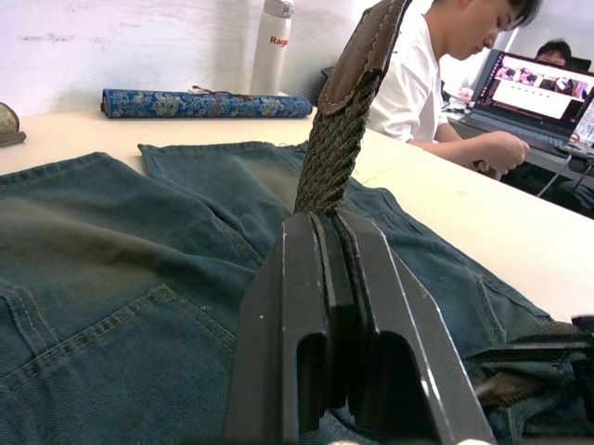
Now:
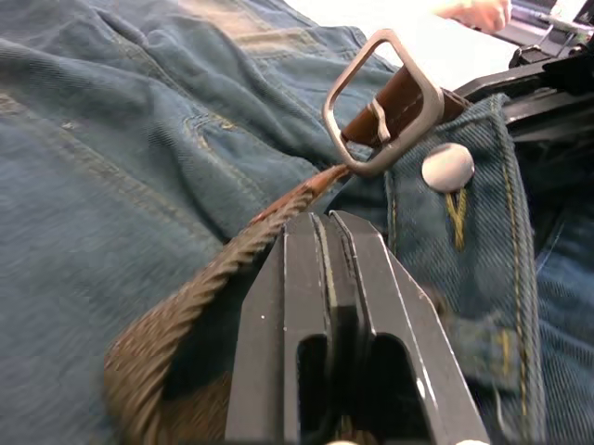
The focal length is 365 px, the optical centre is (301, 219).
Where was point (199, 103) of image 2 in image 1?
hidden
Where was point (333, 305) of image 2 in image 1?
on the gripper
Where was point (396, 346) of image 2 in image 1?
on the gripper
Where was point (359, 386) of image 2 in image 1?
on the gripper
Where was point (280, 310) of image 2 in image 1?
on the gripper
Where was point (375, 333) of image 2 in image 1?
on the gripper
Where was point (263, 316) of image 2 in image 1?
on the gripper
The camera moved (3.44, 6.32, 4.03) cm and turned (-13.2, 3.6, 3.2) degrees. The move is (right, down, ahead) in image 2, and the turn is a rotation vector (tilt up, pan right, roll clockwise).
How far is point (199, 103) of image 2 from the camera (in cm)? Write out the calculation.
In image 1: hidden, so can't triangulate
Depth ≈ 20.9 cm
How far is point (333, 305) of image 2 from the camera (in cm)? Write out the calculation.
In image 1: it moves with the camera, so can't triangulate
Depth ≈ 6.1 cm
